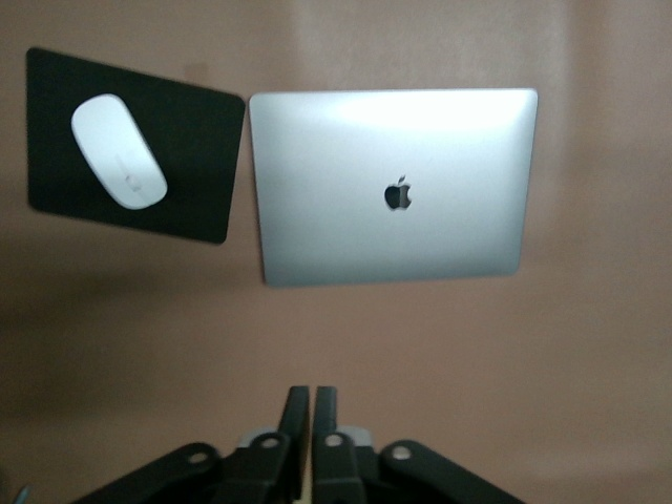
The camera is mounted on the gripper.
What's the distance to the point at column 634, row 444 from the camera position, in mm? I'd say 606 mm.
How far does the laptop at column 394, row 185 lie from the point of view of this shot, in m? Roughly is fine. 0.45 m.
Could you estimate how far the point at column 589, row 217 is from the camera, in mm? About 482 mm.
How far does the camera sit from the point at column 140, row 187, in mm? Depth: 413 mm.
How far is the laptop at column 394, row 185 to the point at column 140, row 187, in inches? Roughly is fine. Approximately 10 in.
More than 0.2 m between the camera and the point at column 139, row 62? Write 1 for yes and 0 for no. 1
